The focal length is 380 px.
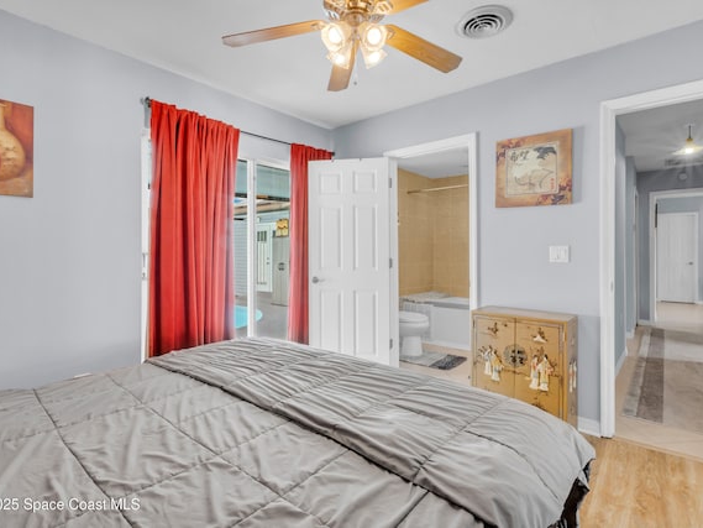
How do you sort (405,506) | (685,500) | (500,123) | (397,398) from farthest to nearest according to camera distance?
(500,123), (685,500), (397,398), (405,506)

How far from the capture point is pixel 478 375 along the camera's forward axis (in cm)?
266

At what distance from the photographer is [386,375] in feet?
5.09

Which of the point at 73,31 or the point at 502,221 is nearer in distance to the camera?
the point at 73,31

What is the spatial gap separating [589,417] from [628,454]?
0.33 metres

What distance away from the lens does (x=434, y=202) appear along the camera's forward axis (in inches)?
231

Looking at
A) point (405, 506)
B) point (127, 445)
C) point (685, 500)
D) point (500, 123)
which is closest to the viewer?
point (405, 506)

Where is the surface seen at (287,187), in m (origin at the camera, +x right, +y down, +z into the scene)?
(-0.62, -0.74, 3.75)

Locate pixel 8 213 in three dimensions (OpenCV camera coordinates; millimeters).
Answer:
(-1853, -274, 2162)

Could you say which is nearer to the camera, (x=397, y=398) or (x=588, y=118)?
(x=397, y=398)

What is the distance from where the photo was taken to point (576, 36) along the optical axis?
2.29m

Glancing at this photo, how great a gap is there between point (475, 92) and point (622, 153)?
2126mm

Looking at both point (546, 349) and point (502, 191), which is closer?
point (546, 349)

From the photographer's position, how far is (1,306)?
2135 millimetres

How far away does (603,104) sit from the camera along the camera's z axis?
2435 mm

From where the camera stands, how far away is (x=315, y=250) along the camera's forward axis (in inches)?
144

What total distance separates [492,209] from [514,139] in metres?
0.54

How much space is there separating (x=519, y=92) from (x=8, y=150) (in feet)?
10.6

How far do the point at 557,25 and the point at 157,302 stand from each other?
3031 mm

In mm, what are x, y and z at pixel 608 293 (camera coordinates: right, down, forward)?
(1707, 197, 2459)

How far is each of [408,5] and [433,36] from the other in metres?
1.00

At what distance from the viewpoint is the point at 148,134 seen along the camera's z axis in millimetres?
2693

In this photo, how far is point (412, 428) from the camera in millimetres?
1060
